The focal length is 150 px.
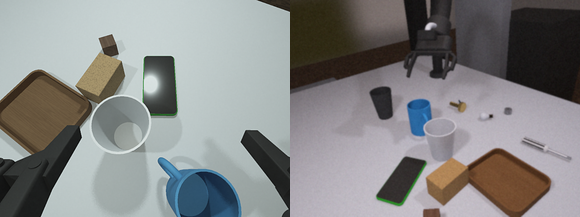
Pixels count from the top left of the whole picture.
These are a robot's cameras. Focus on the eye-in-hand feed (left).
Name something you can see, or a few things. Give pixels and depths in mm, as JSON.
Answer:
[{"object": "phone", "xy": [160, 85], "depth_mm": 339}, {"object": "box", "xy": [101, 78], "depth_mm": 294}, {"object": "mug", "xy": [200, 192], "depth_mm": 265}, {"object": "cup", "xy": [120, 124], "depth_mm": 311}, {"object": "tray", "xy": [40, 110], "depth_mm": 328}, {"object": "block", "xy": [108, 46], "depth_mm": 351}]

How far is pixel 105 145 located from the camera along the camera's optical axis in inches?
8.75

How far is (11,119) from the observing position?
0.32 metres

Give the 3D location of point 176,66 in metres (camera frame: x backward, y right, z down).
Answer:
(-0.367, 0.075, -0.099)

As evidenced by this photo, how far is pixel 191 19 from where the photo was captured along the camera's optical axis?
423mm

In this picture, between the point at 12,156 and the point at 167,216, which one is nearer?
the point at 167,216

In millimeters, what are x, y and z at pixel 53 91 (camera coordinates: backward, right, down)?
(-344, -203, -38)

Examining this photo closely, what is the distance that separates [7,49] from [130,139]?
398mm

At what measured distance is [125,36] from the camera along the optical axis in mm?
404

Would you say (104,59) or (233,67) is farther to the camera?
(233,67)

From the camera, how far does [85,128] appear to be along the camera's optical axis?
315mm

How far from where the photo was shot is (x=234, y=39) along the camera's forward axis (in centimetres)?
39.5

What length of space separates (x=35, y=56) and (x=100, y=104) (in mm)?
287

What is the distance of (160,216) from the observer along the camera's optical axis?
0.26 m

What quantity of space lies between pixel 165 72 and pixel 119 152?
0.721 ft

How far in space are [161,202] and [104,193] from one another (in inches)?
3.94

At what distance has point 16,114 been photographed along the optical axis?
326 millimetres
